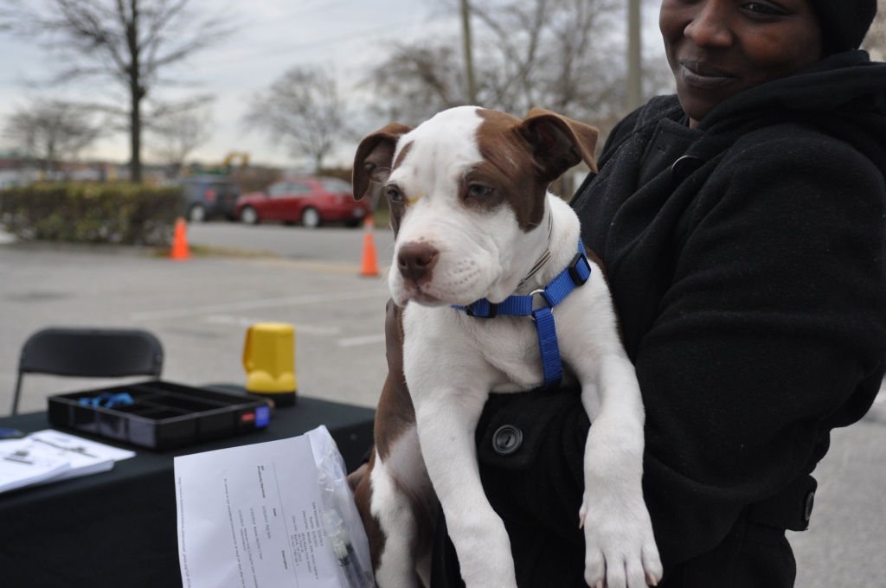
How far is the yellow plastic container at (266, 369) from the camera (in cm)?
352.3
